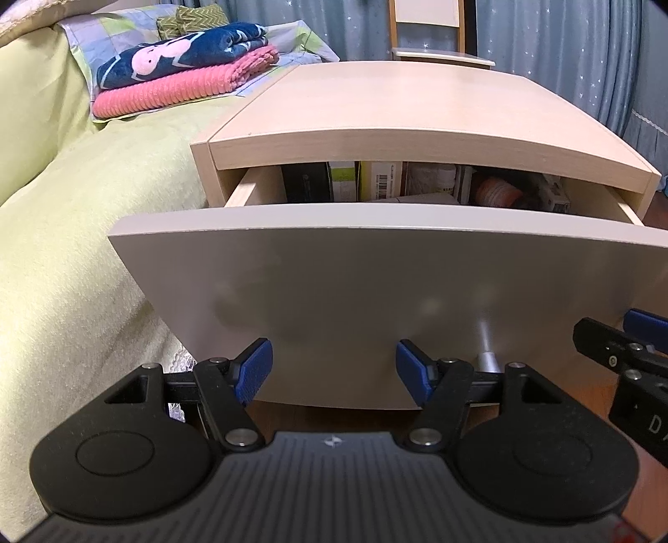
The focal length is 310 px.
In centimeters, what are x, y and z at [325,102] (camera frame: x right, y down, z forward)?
(-1.0, -14.4, 23.7)

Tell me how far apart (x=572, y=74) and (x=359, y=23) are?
129.0 centimetres

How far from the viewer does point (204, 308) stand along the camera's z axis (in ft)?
0.504

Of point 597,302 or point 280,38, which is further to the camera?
point 280,38

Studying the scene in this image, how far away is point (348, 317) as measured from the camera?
0.472ft

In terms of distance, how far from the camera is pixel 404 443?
2.38 inches

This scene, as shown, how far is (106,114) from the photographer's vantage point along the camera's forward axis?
67.9 cm

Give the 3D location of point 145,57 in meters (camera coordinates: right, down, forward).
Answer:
(-0.542, -0.612, 0.603)

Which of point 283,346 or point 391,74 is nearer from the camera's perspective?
point 283,346

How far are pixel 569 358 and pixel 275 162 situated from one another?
0.787ft

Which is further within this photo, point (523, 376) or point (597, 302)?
point (597, 302)

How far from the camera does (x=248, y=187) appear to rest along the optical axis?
224 millimetres

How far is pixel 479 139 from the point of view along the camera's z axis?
18.1cm

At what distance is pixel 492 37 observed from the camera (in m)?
1.196

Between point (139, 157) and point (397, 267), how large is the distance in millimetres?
456

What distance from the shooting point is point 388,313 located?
0.454 ft

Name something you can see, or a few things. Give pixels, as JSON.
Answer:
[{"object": "bed", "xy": [63, 251]}]

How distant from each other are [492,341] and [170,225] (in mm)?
166
